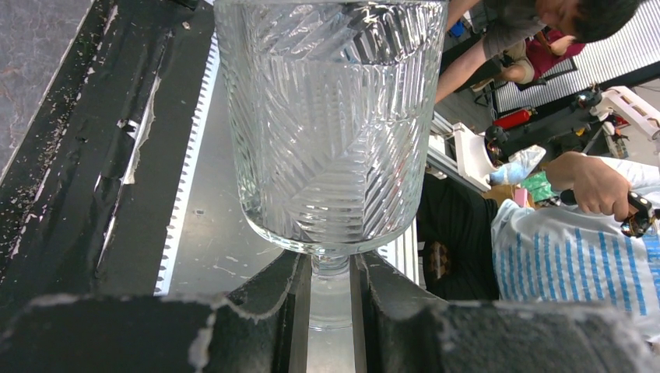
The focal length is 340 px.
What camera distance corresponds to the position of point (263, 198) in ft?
0.327

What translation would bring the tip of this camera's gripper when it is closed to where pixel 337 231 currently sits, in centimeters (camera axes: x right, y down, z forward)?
(0.3, -0.5, -5.0)

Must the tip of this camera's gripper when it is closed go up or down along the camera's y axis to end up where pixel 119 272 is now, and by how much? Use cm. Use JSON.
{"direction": "down", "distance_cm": 6.3}

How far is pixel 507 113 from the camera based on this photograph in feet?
12.690

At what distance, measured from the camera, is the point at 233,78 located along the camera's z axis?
0.293 feet

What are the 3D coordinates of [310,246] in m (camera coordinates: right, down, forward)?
(-0.007, 0.018, 0.102)

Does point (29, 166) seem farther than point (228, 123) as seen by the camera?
No

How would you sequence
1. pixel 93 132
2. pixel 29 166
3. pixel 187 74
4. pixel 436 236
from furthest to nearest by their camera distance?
pixel 436 236
pixel 187 74
pixel 93 132
pixel 29 166

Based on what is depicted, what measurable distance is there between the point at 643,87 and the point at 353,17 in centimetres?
427.9

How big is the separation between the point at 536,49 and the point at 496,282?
297.1 centimetres

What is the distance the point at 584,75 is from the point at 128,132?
410.3 cm

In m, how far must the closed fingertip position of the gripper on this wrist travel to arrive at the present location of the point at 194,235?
0.281

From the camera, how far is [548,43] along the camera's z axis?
2839mm

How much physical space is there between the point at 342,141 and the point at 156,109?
37.2 cm

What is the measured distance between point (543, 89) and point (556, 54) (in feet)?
2.477

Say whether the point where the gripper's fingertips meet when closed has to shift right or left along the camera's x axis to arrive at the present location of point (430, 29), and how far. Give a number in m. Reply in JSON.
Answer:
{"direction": "right", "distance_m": 0.026}

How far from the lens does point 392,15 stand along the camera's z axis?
76mm

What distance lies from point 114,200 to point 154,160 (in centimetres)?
6.0

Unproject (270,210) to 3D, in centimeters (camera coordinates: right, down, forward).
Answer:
(-1.9, 0.7, 10.0)

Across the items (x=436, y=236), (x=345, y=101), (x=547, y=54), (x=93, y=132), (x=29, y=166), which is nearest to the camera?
(x=345, y=101)

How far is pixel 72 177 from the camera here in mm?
315

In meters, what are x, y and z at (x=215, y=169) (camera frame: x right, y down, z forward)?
(-0.149, -0.023, 0.418)

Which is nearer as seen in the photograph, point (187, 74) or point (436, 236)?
point (187, 74)

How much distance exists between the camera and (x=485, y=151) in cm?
86.1

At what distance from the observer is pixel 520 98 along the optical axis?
12.272ft

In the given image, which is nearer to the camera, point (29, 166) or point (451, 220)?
point (29, 166)

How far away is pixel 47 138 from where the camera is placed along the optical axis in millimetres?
311
